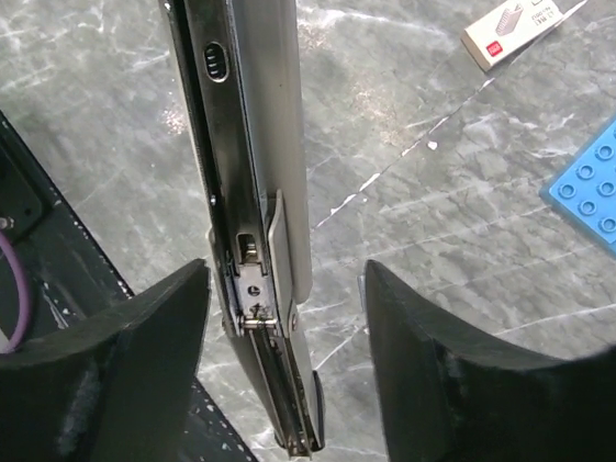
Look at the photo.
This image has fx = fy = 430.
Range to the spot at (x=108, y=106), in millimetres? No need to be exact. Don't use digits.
Three hundred fifty-two millimetres.
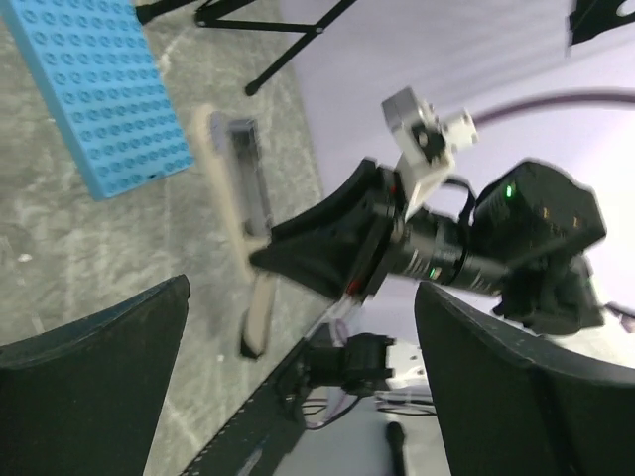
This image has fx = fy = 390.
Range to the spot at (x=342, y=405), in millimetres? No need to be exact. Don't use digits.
Seven hundred fifty-four millimetres.
